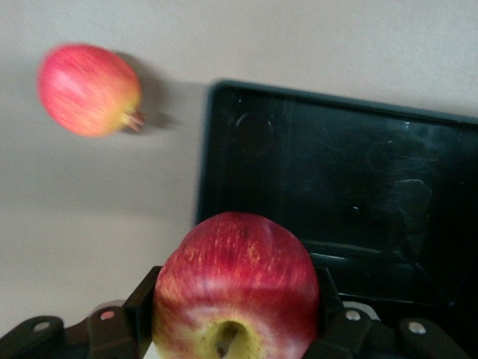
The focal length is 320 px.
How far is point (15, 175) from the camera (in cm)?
34.2
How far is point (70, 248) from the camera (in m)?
0.37
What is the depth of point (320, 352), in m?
0.09
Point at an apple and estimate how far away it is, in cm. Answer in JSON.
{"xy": [236, 300], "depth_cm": 11.4}
